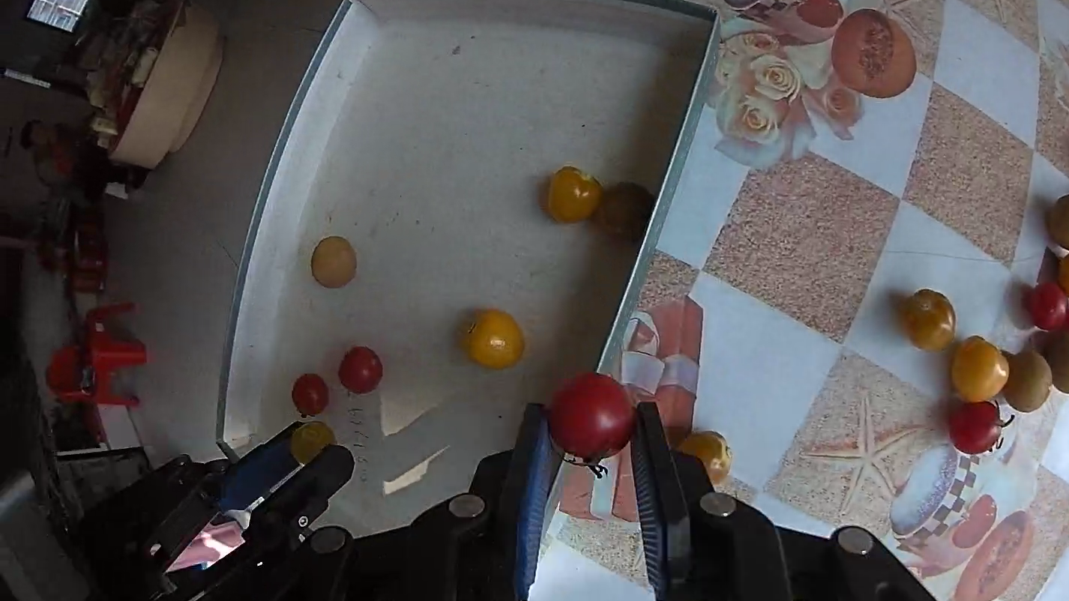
distance camera to the red tomato at (593, 415):
10.7 centimetres
width of the red tomato at (593, 415):
2.2 centimetres
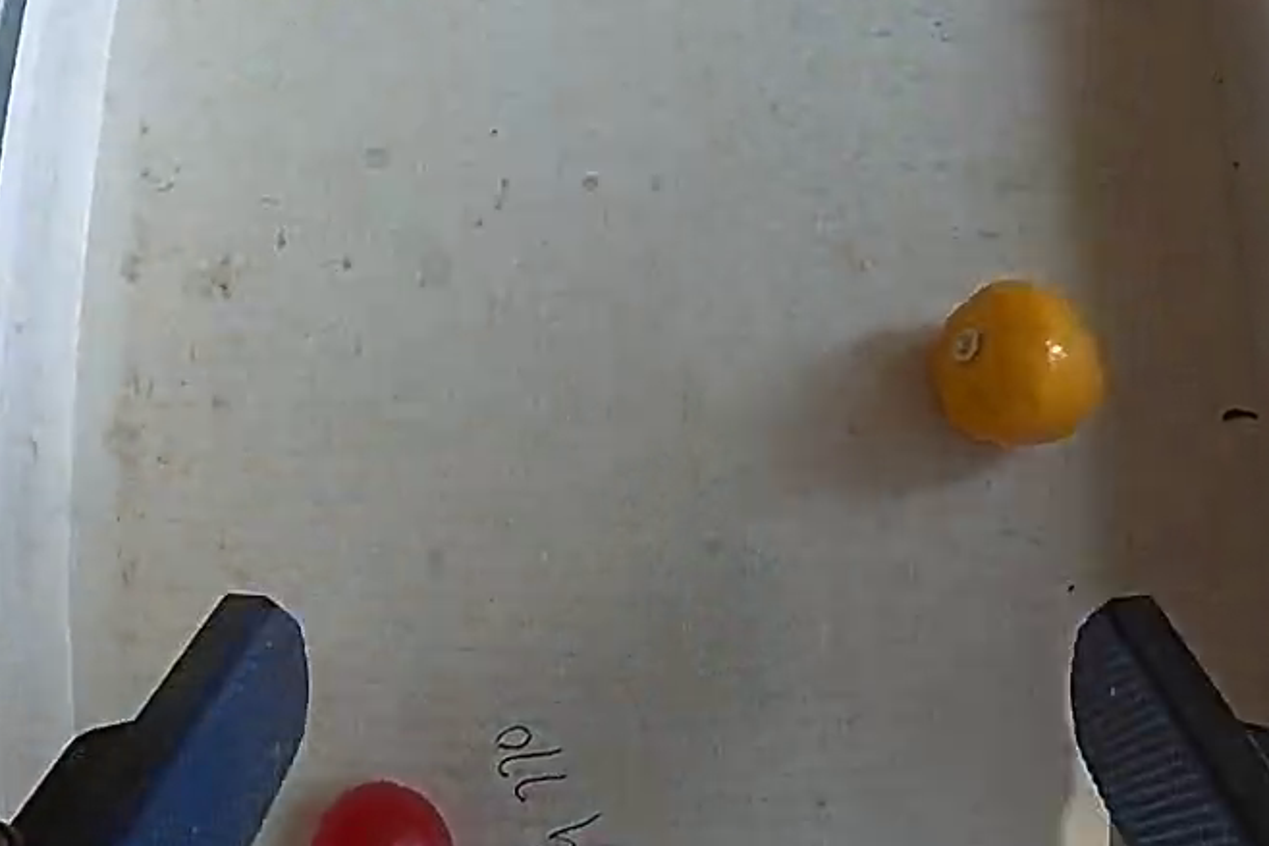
distance camera to the yellow tomato at (1013, 357):
15.9 centimetres
width of the yellow tomato at (1013, 357):
2.5 centimetres
